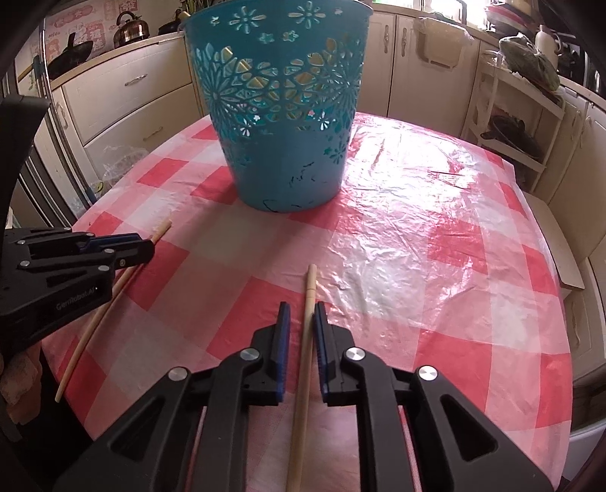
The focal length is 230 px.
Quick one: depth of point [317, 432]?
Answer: 8.8 centimetres
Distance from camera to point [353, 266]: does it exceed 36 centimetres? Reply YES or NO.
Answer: NO
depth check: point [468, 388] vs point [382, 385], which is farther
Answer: Point [468, 388]
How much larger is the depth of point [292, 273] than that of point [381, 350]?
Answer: 3.5 centimetres
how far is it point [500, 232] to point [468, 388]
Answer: 15.6 centimetres
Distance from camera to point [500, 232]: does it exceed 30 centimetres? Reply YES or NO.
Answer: NO
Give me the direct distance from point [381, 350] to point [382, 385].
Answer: 5.6 centimetres
